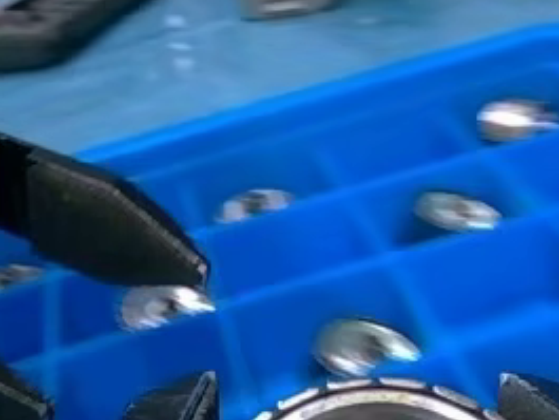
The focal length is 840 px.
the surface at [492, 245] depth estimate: 25.9 cm
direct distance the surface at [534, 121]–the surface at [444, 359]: 14.8 cm
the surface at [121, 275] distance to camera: 20.5 cm
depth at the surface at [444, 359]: 21.8 cm
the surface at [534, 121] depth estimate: 33.4 cm
